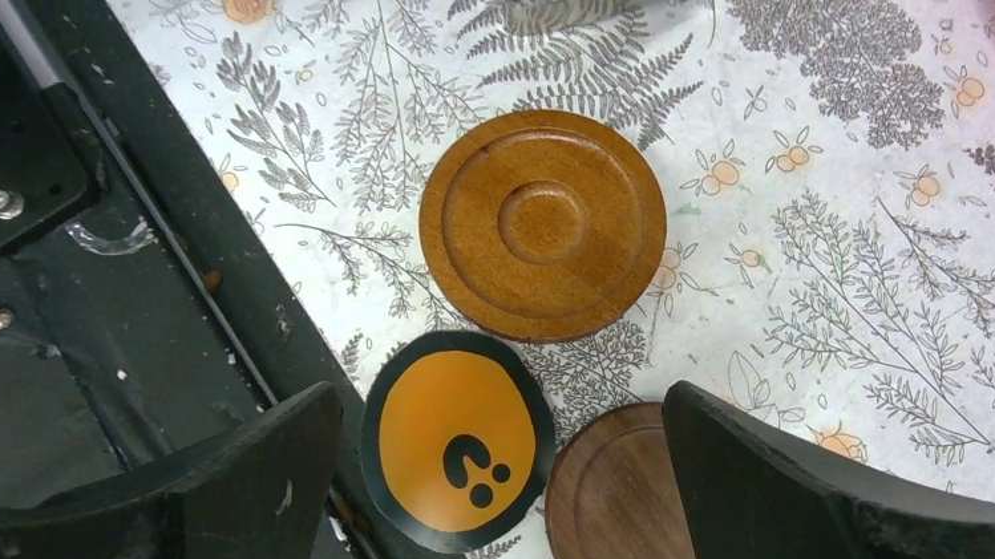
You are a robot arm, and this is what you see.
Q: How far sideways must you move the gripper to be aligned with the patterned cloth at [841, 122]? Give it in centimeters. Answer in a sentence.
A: The left/right gap between the gripper fingers and the patterned cloth at [841, 122] measures 16.3 centimeters to the right.
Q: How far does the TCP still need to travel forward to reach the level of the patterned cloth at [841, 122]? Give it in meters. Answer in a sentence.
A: Along where the gripper points, the separation between its tips and the patterned cloth at [841, 122] is 0.169 meters.
